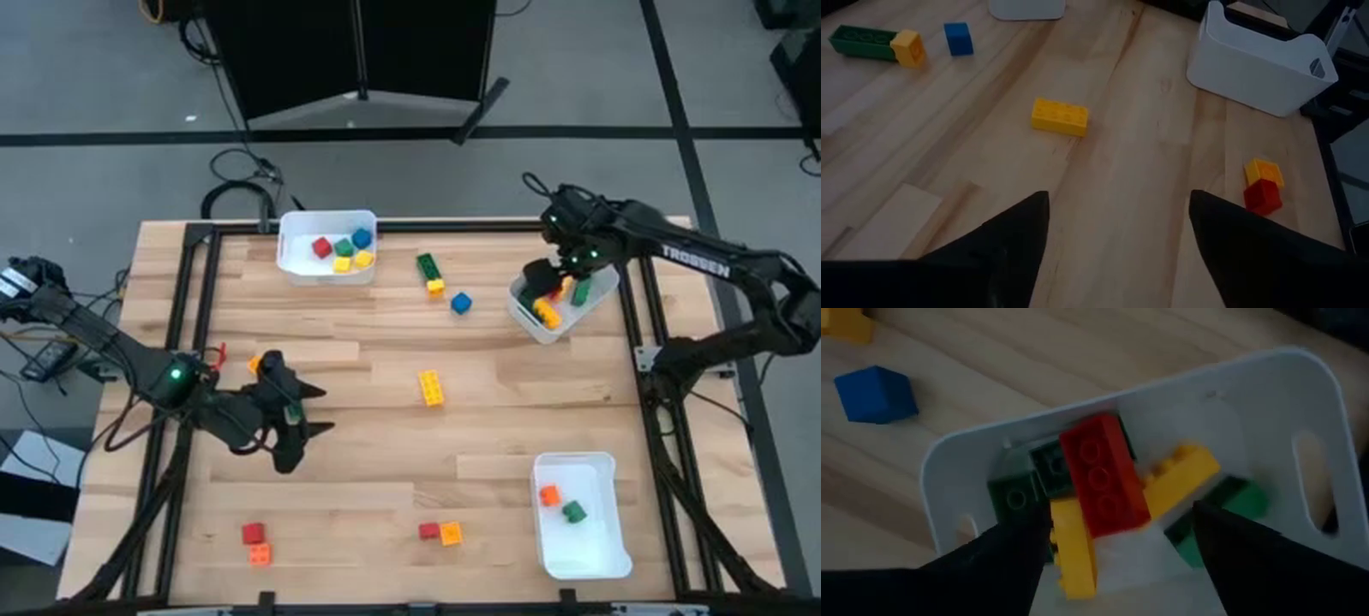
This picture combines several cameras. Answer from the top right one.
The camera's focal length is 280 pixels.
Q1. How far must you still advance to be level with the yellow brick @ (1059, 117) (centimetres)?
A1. 22.2

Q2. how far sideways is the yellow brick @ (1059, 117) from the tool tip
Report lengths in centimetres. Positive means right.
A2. -5.5

